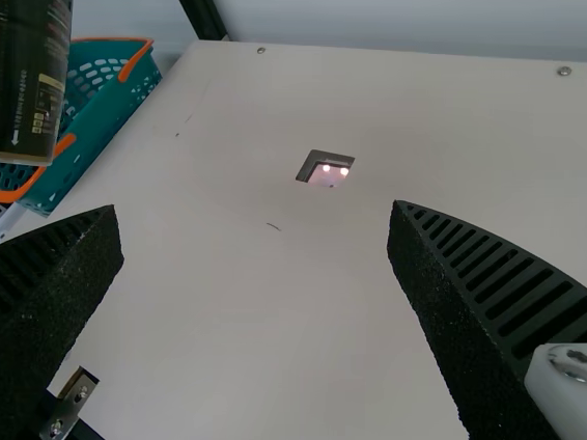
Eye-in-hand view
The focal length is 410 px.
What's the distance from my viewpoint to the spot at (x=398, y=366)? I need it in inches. 14.6
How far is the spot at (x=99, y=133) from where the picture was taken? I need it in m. 0.669
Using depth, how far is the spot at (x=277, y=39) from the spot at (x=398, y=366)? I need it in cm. 60.6
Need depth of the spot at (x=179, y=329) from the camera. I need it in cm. 45.3
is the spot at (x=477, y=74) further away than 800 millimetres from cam Nope
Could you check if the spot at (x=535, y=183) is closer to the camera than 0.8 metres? Yep
